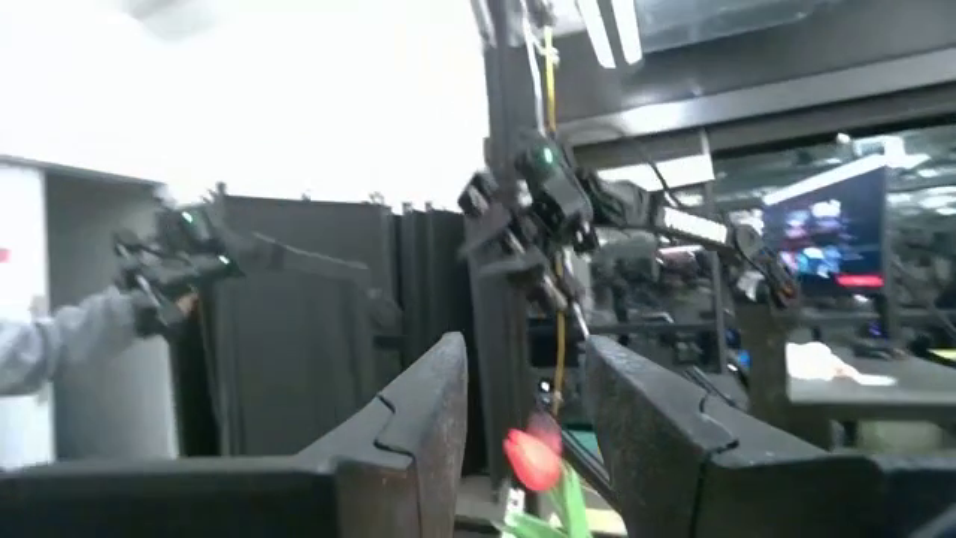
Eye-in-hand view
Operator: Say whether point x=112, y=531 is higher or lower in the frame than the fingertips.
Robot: Point x=112, y=531 is lower in the frame.
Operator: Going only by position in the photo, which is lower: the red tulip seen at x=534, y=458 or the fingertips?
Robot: The red tulip seen at x=534, y=458 is lower in the photo.
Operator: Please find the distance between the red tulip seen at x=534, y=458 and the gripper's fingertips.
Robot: Looks like 27.3 centimetres.
